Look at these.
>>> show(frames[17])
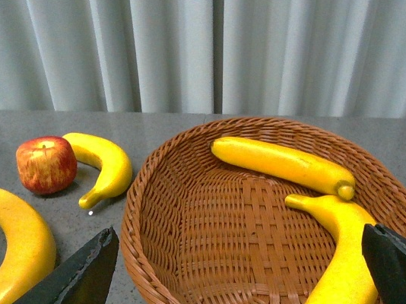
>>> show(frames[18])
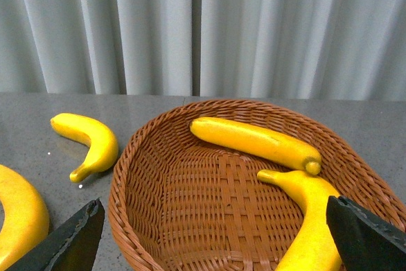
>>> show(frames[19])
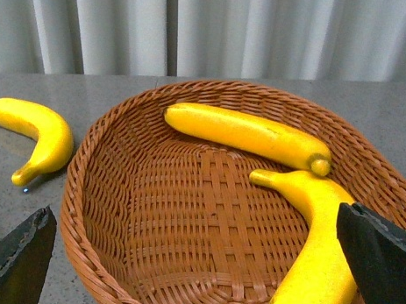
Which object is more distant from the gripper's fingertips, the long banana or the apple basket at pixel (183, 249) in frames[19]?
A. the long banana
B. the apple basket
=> A.
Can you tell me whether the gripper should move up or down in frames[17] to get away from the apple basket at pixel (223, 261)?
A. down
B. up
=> B.
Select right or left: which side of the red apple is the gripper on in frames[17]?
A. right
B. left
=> A.
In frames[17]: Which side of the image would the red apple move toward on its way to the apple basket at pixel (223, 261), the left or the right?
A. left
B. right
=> B.
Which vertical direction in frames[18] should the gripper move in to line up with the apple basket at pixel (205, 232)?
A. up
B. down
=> B.
